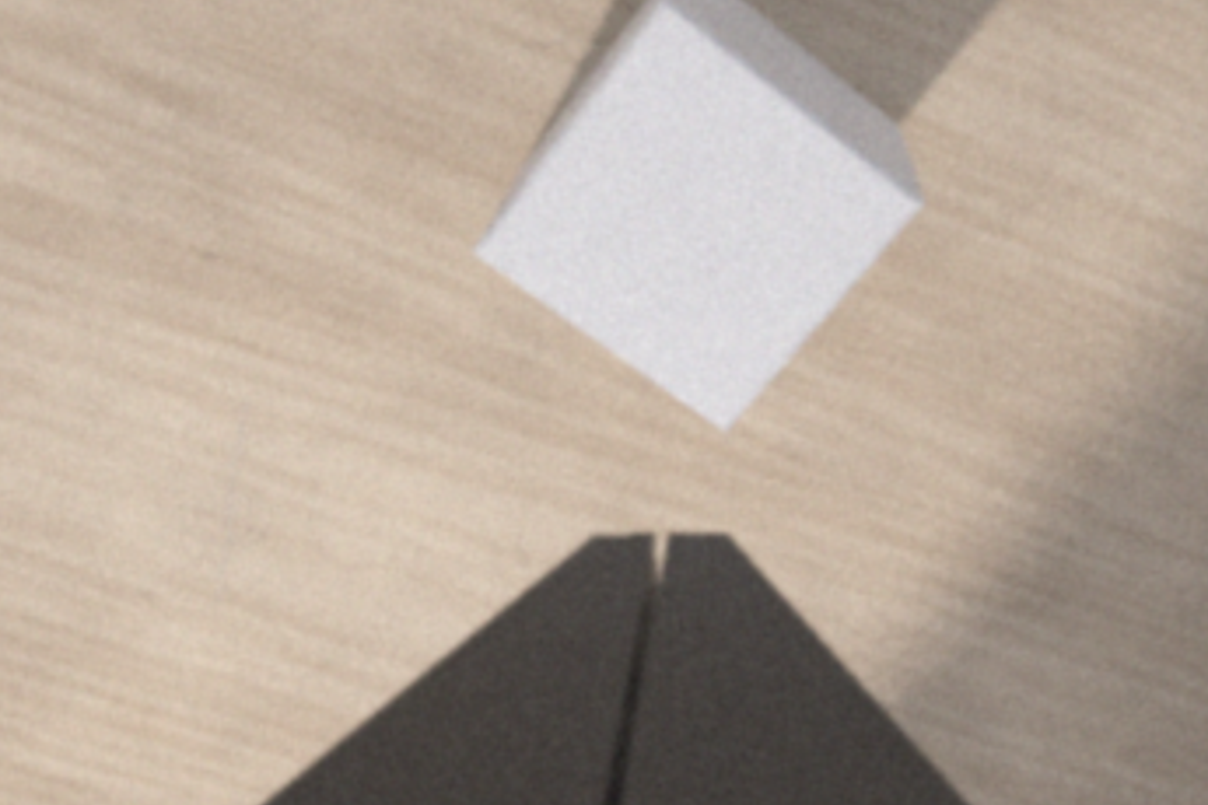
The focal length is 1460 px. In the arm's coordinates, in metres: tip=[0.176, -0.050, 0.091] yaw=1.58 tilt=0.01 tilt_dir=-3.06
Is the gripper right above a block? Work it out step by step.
Block: pixel (705, 197)
Where the gripper would land: (705, 268)
Gap right in the picture ≈ 0.000 m
Gap up in the picture ≈ 0.011 m
Picture right, in the arm's axes = (cos(yaw), sin(yaw)) = (cos(1.58), sin(1.58)) = (-0.009, 1.000)
Picture up, in the arm's axes = (-sin(yaw), cos(yaw)) = (-1.000, -0.009)
Move = gap right · picture right + gap up · picture up = 0.000 · (-0.009, 1.000) + 0.011 · (-1.000, -0.009) = (-0.011, 0.000) m
Target = tip + move = (0.176, -0.050) + (-0.011, 0.000) = (0.165, -0.050) m
Length of the move = √((-0.011)² + 0.000²) = 0.011 m
Lined up (within 0.02 m)? 0.011 < 0.02, so yes
